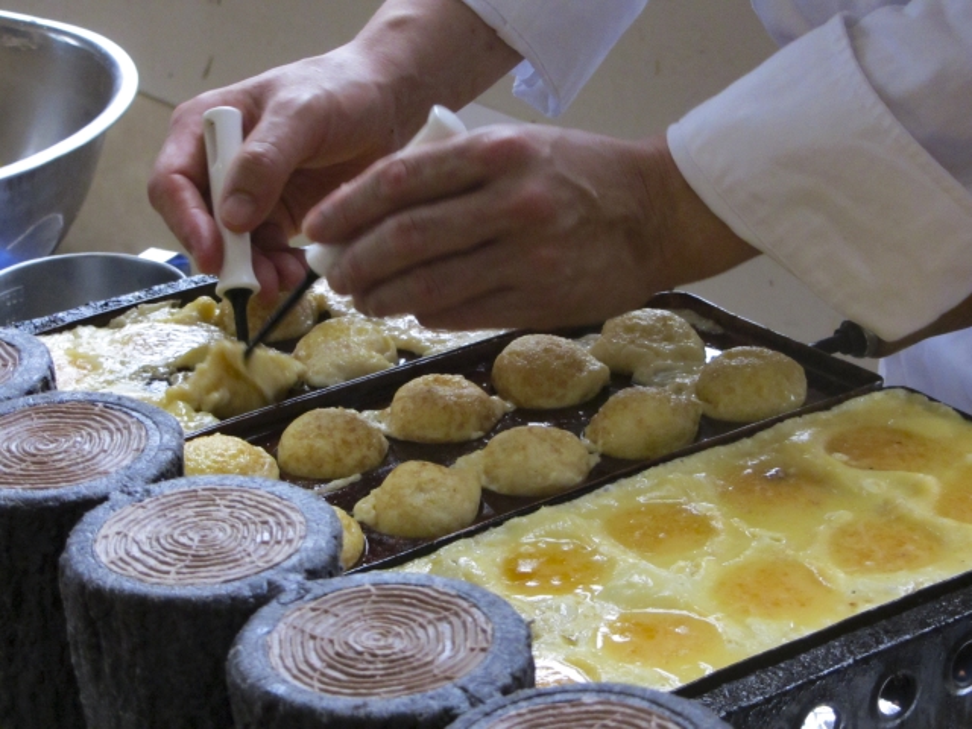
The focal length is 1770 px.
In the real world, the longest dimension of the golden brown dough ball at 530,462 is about six centimetres.
